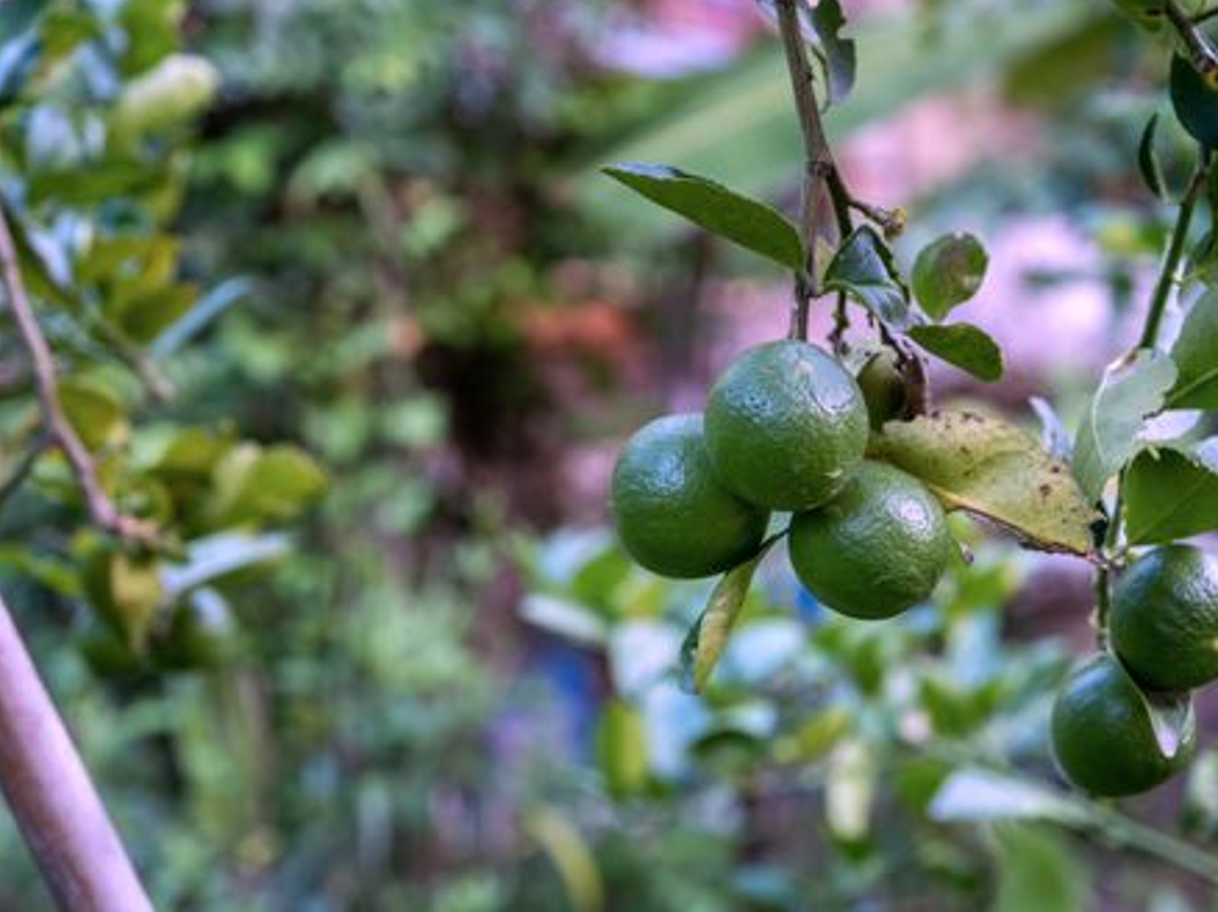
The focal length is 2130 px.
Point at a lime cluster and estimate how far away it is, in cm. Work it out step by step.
Pixel: (791, 471)
Edge pixels: (629, 440), (949, 538)
Apparent size = sqrt((949 - 629)^2 + (538 - 440)^2) = 335 px
True size ≈ 8.8 cm
Distance = focal length * true size / apparent size = 2130 * 8.8 / 335 = 56.0 cm
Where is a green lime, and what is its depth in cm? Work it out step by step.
Pixel: (785, 426)
Edge pixels: (782, 507), (791, 343)
Apparent size = sqrt((791 - 782)^2 + (507 - 343)^2) = 164 px
True size ≈ 4.2 cm
Distance = focal length * true size / apparent size = 2130 * 4.2 / 164 = 54.5 cm
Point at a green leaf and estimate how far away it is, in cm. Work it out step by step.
Pixel: (991, 476)
Edge pixels: (888, 424), (1088, 526)
Apparent size = sqrt((1088 - 888)^2 + (526 - 424)^2) = 225 px
True size ≈ 6.1 cm
Distance = focal length * true size / apparent size = 2130 * 6.1 / 225 = 57.7 cm
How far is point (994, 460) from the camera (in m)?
0.583
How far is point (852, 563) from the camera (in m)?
0.559
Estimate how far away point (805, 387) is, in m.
0.541
